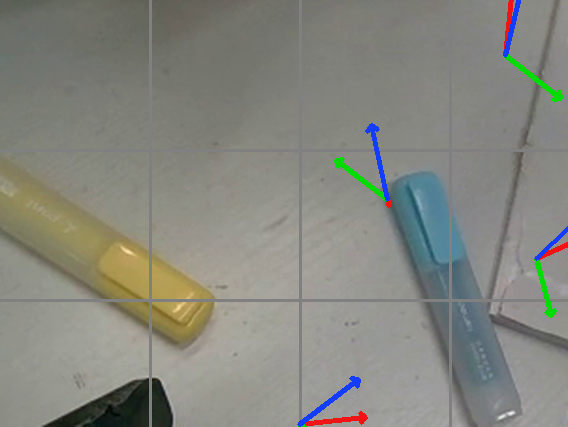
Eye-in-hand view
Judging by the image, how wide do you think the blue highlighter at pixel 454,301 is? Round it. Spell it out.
two centimetres

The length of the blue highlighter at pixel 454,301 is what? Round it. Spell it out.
twelve centimetres

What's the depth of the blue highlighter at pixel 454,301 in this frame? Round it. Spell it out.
thirty-two centimetres

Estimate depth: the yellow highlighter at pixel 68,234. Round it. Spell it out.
twenty-eight centimetres

